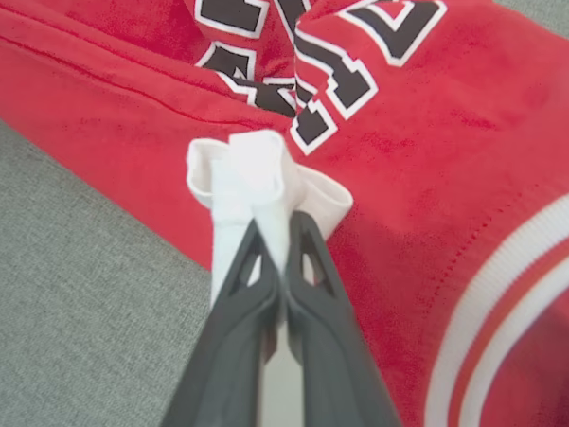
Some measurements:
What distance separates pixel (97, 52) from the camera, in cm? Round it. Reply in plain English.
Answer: The distance from the camera to pixel (97, 52) is 17 cm.
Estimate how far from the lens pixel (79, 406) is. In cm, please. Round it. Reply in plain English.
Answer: Pixel (79, 406) is at a depth of 17 cm.
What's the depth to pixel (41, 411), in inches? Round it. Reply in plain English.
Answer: Along the camera's viewing axis, pixel (41, 411) is 7 in out.
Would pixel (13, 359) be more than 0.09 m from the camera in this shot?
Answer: yes
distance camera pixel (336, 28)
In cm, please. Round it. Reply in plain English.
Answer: The range from the camera to pixel (336, 28) is 14 cm.
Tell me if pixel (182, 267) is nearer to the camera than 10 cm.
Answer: no
